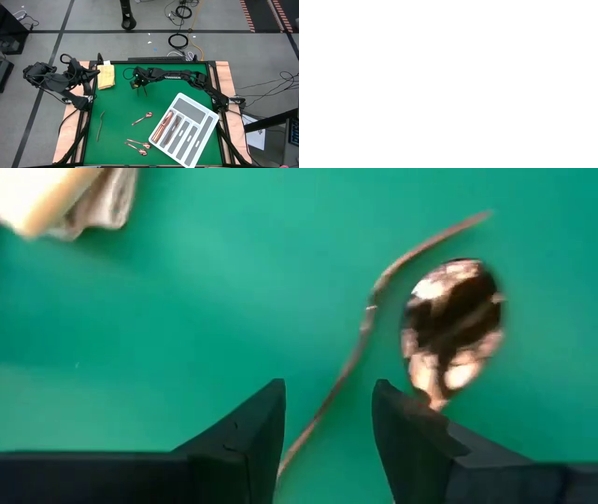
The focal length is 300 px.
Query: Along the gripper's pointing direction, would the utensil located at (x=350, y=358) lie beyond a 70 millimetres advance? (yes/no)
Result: no
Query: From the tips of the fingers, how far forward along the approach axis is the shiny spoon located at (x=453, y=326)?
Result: The gripper's remaining advance to be level with the shiny spoon located at (x=453, y=326) is 14 millimetres.
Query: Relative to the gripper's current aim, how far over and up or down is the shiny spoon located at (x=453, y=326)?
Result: The horizontal and vertical correction to target the shiny spoon located at (x=453, y=326) is 48 millimetres right and 19 millimetres up.
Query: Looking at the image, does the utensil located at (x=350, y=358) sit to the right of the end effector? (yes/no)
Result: yes
